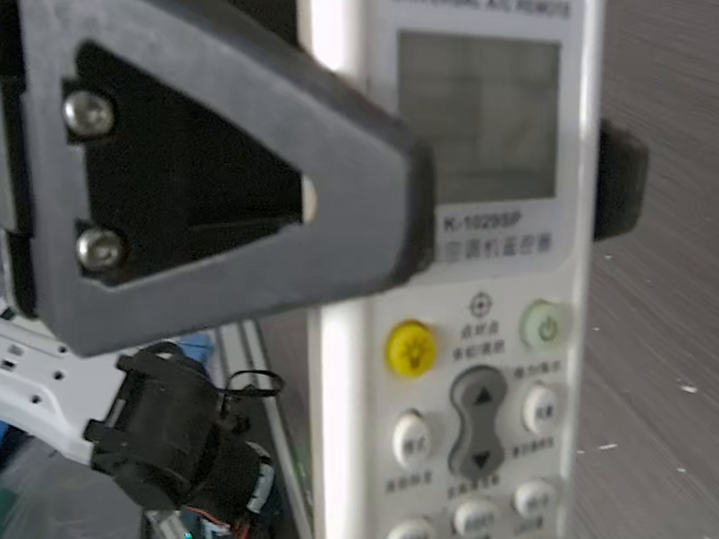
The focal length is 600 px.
dist the remote control near (452, 383) to point (332, 519) = 2.6 cm
the remote control near (452, 383) z-depth = 9.1 cm
distance camera to point (49, 269) = 10.7 cm
camera depth of point (51, 136) = 9.9 cm
